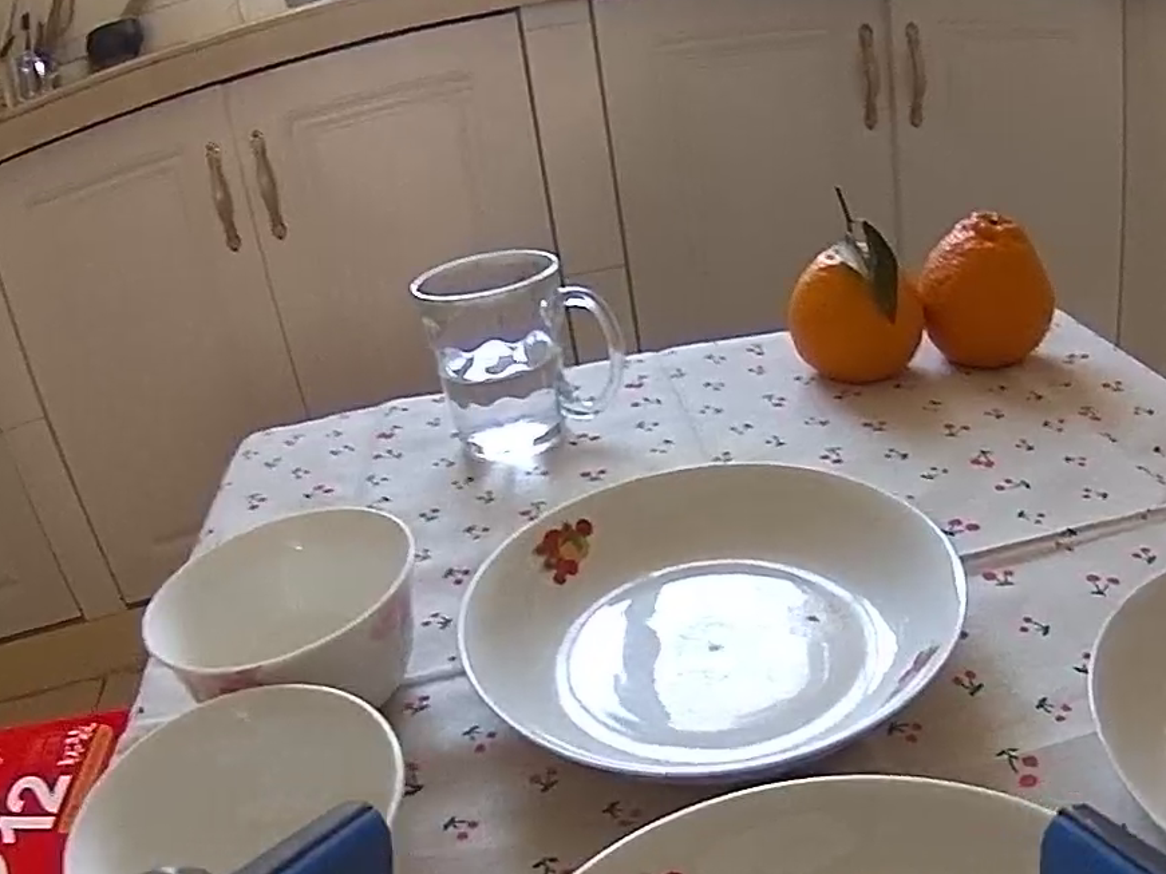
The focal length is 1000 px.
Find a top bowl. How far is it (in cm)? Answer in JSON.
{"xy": [301, 598], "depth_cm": 37.8}
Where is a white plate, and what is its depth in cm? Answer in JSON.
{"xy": [726, 616], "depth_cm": 38.6}
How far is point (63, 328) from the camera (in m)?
1.067
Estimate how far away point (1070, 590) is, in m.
0.382
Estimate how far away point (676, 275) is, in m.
1.255
